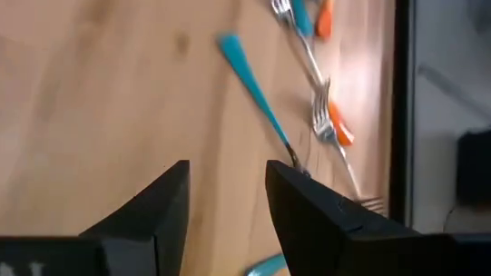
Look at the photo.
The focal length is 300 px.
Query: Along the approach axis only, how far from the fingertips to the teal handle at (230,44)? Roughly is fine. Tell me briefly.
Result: 0.18 m or so.
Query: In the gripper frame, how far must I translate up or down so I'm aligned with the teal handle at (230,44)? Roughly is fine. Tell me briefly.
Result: That's 0.03 m up, gripper frame.
